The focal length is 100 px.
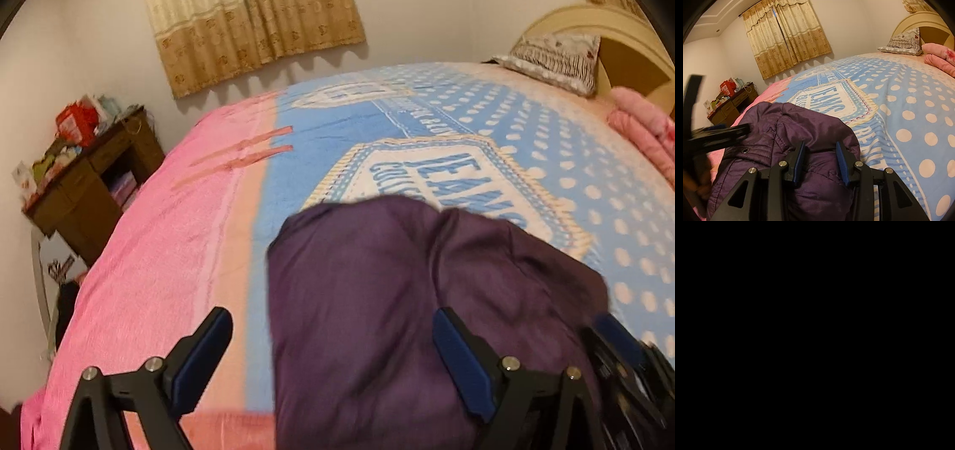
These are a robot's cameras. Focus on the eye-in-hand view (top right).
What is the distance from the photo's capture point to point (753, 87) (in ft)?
5.96

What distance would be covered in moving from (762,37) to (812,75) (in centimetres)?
172.1

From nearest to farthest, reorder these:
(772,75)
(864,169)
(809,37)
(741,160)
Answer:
1. (864,169)
2. (741,160)
3. (809,37)
4. (772,75)

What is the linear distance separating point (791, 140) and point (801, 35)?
192.7cm

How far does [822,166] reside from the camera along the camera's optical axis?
9.7cm

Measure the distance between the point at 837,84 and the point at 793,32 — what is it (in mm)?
1734

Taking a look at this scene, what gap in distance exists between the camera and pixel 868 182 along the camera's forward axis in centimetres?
5.2

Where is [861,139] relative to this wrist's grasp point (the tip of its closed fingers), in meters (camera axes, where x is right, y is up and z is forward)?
(0.067, -0.001, 0.030)

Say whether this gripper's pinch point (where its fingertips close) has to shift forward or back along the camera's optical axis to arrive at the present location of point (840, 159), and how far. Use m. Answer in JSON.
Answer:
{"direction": "back", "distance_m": 0.040}

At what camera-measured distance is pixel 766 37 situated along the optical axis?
131.6cm

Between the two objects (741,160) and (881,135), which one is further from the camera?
(881,135)

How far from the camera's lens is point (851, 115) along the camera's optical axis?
214 mm

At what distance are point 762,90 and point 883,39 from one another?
2712mm

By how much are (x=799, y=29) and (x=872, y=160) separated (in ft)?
6.62

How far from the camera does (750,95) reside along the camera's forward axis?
5.529 ft

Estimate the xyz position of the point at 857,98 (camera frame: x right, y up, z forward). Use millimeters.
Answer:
(101, 48, 258)

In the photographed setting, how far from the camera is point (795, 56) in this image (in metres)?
1.58

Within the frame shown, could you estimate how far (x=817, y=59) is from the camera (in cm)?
168.0

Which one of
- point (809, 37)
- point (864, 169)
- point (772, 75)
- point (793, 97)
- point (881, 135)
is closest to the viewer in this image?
point (864, 169)

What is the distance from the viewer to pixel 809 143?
119 millimetres

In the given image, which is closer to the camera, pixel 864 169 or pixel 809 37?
pixel 864 169

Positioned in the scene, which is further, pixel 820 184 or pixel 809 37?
pixel 809 37

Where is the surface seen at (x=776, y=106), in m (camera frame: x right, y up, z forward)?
(-0.083, 0.019, 0.186)

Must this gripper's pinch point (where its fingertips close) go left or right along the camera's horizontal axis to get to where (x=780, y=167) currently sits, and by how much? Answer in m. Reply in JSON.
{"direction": "left", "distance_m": 0.031}

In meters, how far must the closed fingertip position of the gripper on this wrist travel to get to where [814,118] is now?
0.04

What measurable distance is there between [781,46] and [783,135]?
1.95m

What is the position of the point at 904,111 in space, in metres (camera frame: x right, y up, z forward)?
(0.172, 0.011, 0.159)
